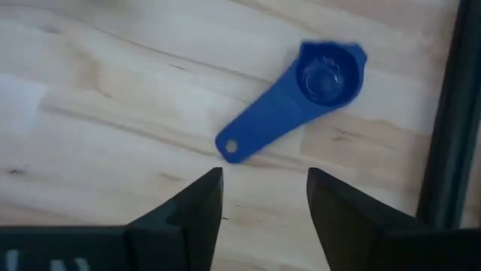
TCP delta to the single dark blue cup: 3.4 cm to the right, 1.8 cm up and 8.7 cm forward
